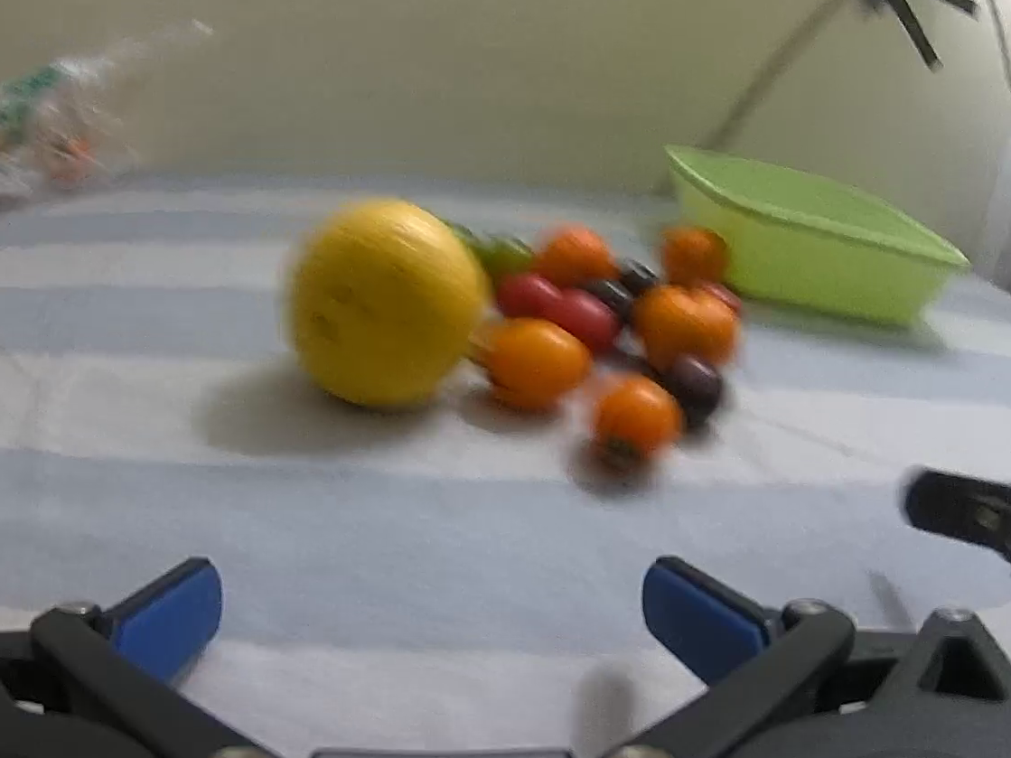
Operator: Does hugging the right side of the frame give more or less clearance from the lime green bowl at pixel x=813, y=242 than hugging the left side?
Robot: less
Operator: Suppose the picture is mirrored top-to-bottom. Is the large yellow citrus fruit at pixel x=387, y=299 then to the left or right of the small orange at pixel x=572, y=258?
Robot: left
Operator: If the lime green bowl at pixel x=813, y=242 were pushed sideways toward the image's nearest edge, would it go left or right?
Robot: right
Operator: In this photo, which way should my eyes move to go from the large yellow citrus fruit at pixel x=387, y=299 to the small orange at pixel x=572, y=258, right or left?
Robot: right
